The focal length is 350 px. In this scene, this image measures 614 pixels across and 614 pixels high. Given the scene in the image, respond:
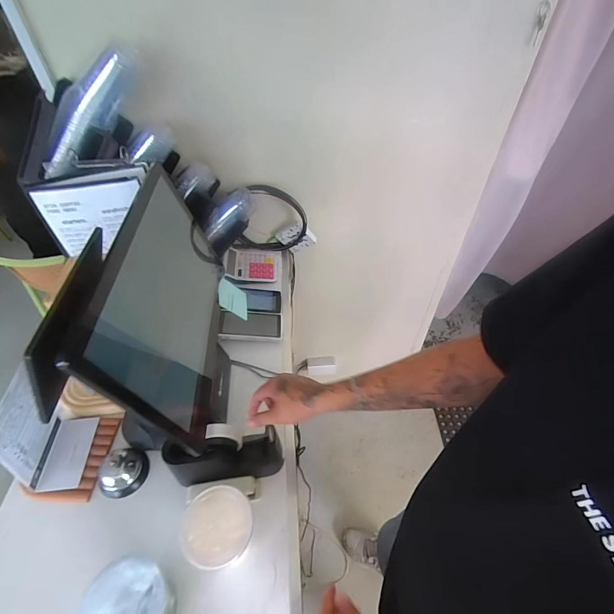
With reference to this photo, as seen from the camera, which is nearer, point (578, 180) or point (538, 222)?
point (578, 180)

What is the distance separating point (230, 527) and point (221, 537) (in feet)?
0.049

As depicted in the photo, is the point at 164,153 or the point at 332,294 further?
the point at 332,294

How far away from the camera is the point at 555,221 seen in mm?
1706

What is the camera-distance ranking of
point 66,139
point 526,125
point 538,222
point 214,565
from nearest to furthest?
point 214,565
point 66,139
point 526,125
point 538,222

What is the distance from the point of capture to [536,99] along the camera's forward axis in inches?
36.80

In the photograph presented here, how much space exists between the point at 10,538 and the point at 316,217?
37.87 inches

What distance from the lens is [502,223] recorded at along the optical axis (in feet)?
4.193

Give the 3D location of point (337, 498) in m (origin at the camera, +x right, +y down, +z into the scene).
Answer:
(0.118, 0.733, 1.332)

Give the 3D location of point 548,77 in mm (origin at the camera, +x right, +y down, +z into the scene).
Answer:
(626, -596, 902)

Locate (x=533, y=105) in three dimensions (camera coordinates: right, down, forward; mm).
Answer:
(618, -548, 947)

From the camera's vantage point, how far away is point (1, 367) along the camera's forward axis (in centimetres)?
203.6

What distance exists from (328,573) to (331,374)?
0.703 meters

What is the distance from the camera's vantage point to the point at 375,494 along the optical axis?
4.407ft

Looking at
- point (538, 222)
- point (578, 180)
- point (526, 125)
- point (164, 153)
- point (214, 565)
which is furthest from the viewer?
point (538, 222)

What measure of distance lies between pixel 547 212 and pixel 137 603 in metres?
2.023

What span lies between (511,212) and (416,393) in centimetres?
108.7

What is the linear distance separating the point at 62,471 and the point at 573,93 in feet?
5.163

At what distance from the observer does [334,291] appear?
133.4cm

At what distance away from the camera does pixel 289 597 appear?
506 mm

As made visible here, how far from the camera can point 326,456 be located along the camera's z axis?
1.408 meters

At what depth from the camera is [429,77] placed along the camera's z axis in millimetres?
659

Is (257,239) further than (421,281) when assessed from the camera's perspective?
No
